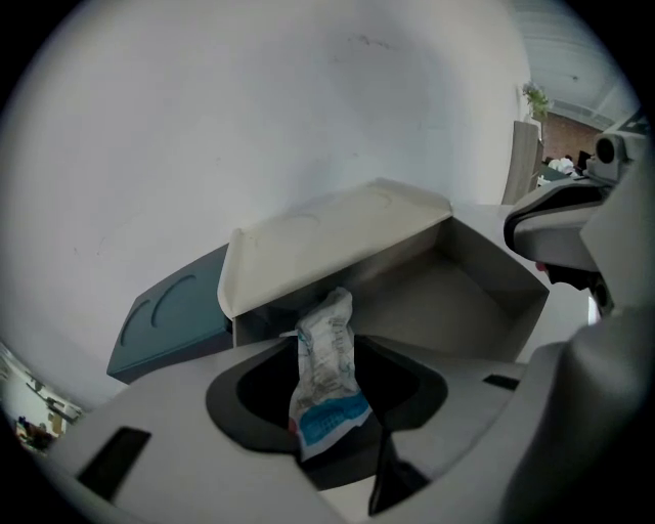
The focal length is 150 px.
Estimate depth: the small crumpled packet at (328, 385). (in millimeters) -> Looking through the camera, the small crumpled packet at (328, 385) is about 85 millimeters away.
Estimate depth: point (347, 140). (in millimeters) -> Relative to the camera, point (347, 140) sits at a depth of 189 millimeters.
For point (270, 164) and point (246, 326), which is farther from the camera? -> Comparing point (270, 164) with point (246, 326), the object at greater depth is point (270, 164).
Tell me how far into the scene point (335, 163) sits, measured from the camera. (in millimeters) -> The range from the camera to point (335, 163) is 202 millimeters.
